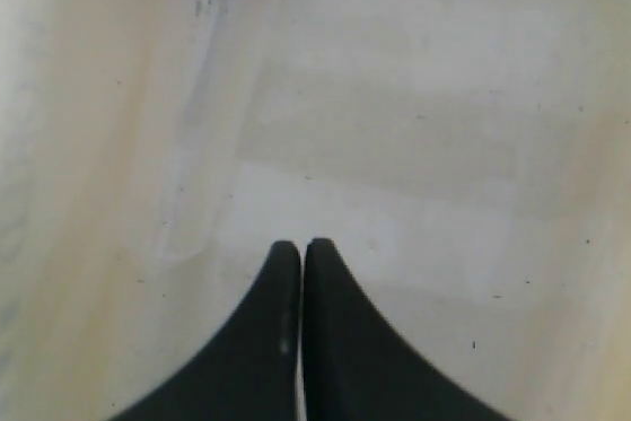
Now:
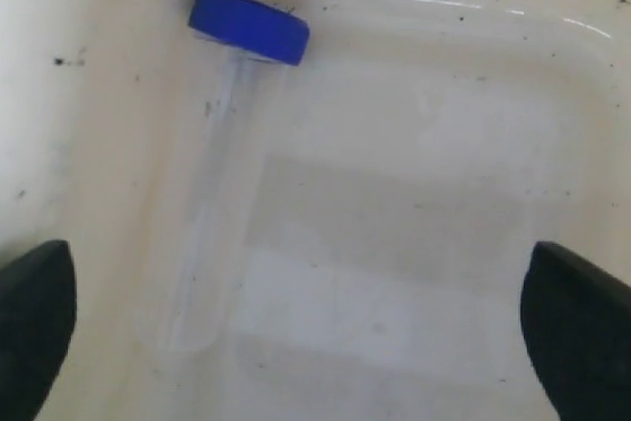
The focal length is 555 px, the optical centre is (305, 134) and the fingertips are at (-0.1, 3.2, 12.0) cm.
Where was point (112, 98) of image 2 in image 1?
out of view
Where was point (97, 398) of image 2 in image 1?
[79, 306]
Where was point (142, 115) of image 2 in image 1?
[128, 5]
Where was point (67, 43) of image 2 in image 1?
out of view
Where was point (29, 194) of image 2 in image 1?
out of view
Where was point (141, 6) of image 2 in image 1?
out of view
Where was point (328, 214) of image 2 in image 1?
[324, 125]
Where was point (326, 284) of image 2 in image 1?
[317, 198]
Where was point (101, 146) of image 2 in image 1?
[81, 33]
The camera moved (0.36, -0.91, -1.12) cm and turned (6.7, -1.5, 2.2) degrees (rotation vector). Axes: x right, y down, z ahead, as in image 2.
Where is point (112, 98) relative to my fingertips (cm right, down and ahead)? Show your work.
Match in image 1: out of view, so can't triangulate
Depth ≈ 14.6 cm
Right of the camera = (x - centre x) · depth / focal length = (112 - 305) · 14.6 / 555 = -5.1 cm
Down from the camera = (y - centre y) · depth / focal length = (98 - 134) · 14.6 / 555 = -0.9 cm
Offset = (right, down, depth) - fingertips = (-5.1, -0.9, 14.6) - (-0.1, 3.2, 12.0) = (-5.0, -4.1, 2.6) cm
Would closing now pinch that exact spot? no
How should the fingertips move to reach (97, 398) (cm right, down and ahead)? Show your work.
Match in image 1: (79, 306)
Lens distortion: small, but the parallax is too slight for a reliable depth
Depth ≈ 17.9 cm
Right of the camera ≈ -6.6 cm
Down from the camera ≈ 8.4 cm
Offset = (right, down, depth) - fingertips = (-6.6, 8.4, 17.9) - (-0.1, 3.2, 12.0) = (-6.5, 5.2, 5.9) cm
Would closing now pinch that exact spot? no
